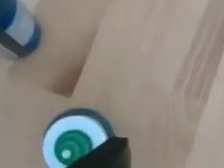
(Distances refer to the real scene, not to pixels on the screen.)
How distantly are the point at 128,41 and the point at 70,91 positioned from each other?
0.055 m

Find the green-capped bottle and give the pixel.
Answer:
(75, 139)

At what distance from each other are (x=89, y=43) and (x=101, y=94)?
0.125ft

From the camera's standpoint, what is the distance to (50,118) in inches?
9.51

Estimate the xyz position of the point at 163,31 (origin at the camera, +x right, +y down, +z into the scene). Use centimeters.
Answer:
(3.8, -3.9, 24.7)

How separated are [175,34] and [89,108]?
83 mm

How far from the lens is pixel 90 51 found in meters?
0.246

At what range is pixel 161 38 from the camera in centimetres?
24.6

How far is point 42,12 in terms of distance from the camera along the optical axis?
0.250 metres

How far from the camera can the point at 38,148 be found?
0.240m

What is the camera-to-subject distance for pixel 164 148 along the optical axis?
23.8 centimetres

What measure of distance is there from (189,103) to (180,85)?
0.015 m

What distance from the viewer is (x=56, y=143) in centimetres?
14.3

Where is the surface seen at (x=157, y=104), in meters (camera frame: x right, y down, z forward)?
(0.033, 0.015, 0.241)

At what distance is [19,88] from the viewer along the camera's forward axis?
0.244 meters
